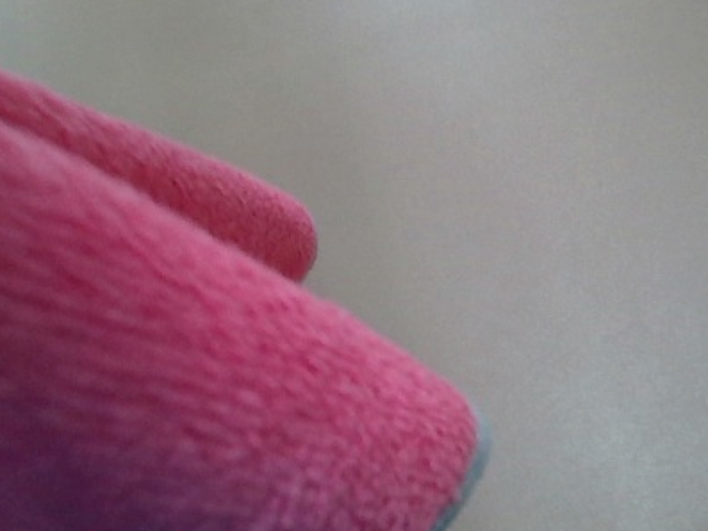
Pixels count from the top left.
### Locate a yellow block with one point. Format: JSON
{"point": null}

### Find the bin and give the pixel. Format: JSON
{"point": null}

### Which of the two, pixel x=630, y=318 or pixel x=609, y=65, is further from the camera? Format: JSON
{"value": "pixel x=609, y=65"}

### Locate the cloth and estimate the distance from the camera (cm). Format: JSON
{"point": [79, 405], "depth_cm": 8}

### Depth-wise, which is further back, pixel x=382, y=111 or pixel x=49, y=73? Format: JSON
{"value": "pixel x=49, y=73"}

